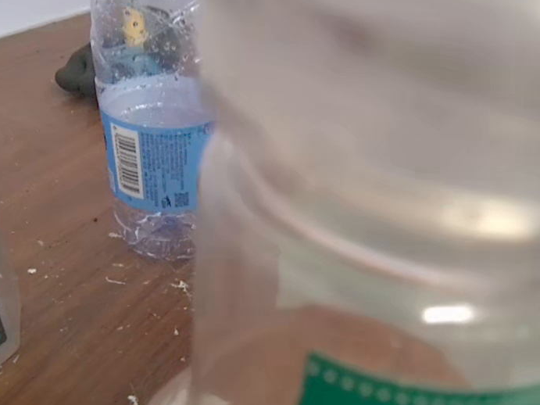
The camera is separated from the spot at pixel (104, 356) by 26.2 cm.
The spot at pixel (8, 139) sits 44.4 cm from the camera.
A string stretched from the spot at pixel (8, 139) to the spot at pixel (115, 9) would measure 22.8 cm.
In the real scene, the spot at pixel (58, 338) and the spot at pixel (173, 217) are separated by 9.2 cm, point to point.
